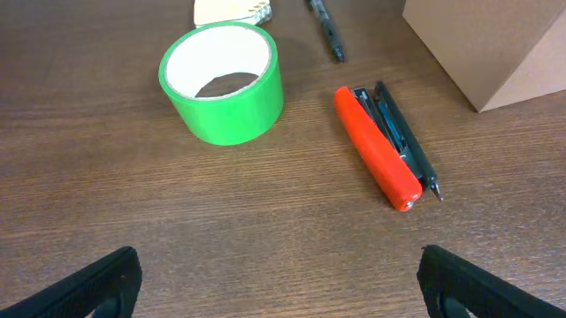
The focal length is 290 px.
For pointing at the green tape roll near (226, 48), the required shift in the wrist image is up.
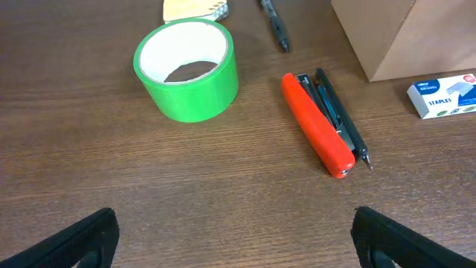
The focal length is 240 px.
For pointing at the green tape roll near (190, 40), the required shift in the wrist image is up.
